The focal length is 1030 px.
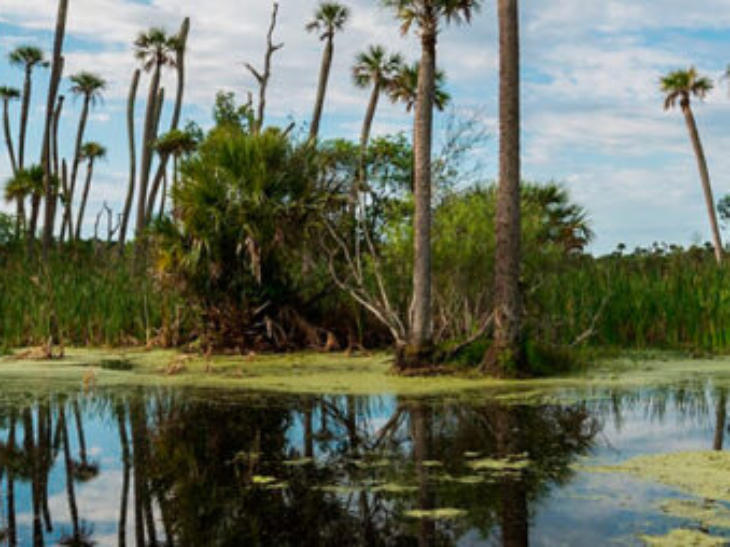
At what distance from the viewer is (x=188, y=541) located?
3767 millimetres

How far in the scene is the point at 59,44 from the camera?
32148 mm

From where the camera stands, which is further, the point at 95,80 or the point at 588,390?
the point at 95,80

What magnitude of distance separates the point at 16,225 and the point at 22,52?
7477 mm

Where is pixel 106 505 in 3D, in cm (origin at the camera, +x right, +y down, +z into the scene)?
(-106, 97, 452)

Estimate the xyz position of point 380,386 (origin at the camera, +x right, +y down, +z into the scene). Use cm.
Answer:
(17, 103, 944)

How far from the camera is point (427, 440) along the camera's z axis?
19.9 ft

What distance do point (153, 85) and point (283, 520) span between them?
114 feet

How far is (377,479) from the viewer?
481 centimetres

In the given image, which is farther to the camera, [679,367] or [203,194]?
[203,194]

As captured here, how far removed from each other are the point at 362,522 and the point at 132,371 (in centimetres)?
808

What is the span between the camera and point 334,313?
577 inches

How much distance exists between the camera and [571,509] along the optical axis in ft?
13.5

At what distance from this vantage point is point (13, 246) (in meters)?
36.0

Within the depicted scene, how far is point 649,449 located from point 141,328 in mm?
11460

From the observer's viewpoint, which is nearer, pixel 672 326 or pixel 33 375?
pixel 33 375

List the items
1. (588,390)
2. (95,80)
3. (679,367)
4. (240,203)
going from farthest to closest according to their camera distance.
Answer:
(95,80)
(240,203)
(679,367)
(588,390)

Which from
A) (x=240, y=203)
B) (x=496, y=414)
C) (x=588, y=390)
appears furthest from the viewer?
(x=240, y=203)

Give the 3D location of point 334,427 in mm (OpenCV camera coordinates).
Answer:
(-172, 1003, 6807)

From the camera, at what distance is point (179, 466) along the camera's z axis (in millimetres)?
5385

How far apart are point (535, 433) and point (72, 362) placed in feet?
25.7

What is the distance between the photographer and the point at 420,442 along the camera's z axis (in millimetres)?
5984

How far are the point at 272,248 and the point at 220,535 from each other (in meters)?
10.3
